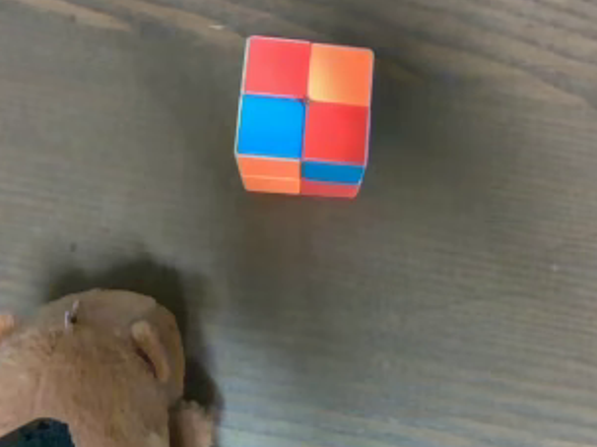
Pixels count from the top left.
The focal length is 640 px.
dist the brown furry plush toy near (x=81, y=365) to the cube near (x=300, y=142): 0.107 m
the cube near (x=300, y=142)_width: 0.049 m
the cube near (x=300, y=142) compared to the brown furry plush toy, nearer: the brown furry plush toy
